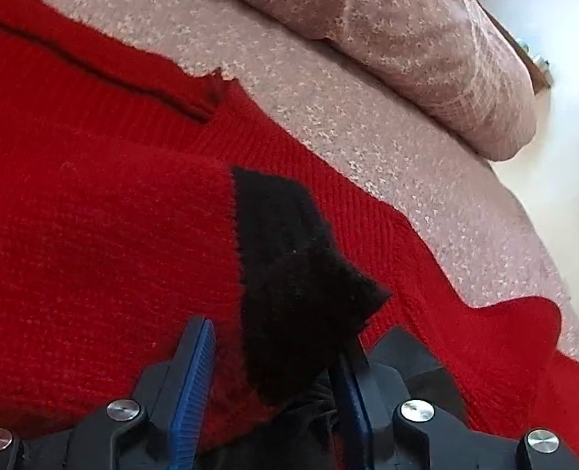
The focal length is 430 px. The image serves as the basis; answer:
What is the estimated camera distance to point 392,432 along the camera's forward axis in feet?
0.255

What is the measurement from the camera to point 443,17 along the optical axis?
17.47 inches

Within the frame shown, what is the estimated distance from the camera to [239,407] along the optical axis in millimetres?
112

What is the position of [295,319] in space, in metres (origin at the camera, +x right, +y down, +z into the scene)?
(0.002, 0.022, 0.110)

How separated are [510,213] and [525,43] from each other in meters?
1.713

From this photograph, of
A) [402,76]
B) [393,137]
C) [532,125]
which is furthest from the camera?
[532,125]

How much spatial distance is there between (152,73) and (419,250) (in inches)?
7.12

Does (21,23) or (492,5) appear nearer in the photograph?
(21,23)

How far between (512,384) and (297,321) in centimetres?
15.7

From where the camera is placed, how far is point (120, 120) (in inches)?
6.49

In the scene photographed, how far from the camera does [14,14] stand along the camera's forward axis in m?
0.150

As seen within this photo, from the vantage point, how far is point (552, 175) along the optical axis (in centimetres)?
150.9

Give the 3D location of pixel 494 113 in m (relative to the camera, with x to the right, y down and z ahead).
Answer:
(0.307, -0.178, 0.564)

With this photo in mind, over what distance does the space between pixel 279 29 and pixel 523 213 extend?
0.473 m

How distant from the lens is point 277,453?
0.112 metres

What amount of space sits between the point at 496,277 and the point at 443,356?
0.200 metres

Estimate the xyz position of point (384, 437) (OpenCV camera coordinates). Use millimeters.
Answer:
(19, 40, 76)

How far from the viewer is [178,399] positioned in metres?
0.086

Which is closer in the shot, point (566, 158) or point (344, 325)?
point (344, 325)

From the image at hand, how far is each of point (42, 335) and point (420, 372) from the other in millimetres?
142

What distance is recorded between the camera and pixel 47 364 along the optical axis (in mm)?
93

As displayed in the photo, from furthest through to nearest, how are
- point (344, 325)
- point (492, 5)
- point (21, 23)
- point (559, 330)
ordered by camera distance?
point (492, 5), point (559, 330), point (21, 23), point (344, 325)

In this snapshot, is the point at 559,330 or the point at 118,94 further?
the point at 559,330
